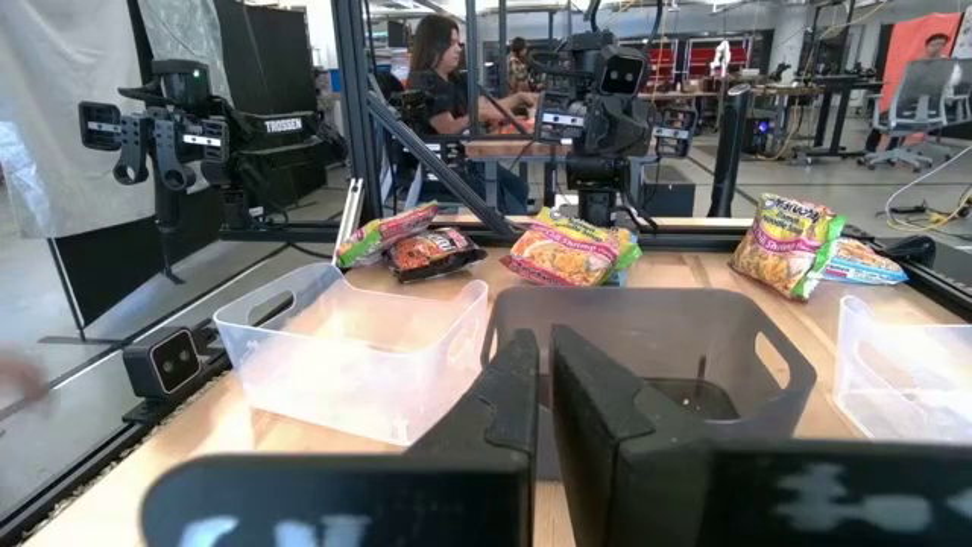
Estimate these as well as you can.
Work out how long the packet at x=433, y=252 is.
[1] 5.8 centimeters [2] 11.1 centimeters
[2]
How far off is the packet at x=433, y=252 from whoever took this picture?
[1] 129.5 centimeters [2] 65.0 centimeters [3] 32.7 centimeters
[2]
